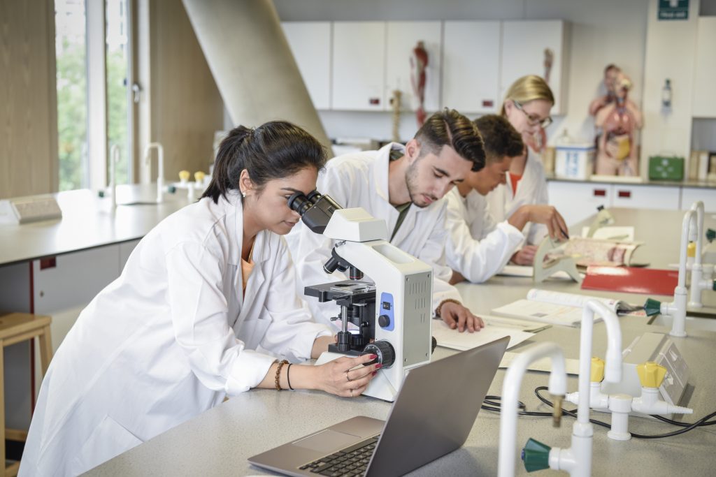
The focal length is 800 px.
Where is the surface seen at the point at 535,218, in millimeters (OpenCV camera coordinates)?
(754, -83, 3369)

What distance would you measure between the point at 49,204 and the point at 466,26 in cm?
416

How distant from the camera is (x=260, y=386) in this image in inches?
67.4

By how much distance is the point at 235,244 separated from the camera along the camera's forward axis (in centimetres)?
189

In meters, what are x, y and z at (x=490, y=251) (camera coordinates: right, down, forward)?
(0.52, 0.05, 3.10)

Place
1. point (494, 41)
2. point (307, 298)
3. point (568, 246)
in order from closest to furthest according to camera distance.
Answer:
point (307, 298), point (568, 246), point (494, 41)

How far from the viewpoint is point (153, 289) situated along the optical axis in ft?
6.17

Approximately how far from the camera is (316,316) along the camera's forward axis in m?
2.41

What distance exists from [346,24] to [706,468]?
638cm

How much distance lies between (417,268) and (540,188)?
105 inches

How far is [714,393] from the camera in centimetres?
180

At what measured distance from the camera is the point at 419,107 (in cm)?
716

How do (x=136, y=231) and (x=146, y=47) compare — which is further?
(x=146, y=47)

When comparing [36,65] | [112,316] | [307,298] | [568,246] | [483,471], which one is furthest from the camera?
[36,65]

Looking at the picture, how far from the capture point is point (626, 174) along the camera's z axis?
22.7ft

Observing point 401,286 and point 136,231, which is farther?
point 136,231

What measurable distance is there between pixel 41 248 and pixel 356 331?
2.06 metres

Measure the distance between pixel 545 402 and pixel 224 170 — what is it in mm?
917

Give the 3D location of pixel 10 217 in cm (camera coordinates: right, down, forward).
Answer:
(-175, -11, 401)

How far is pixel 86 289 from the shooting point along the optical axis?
362cm

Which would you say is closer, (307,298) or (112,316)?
(112,316)

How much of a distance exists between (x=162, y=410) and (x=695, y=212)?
5.45ft

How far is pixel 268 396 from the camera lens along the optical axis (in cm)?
169
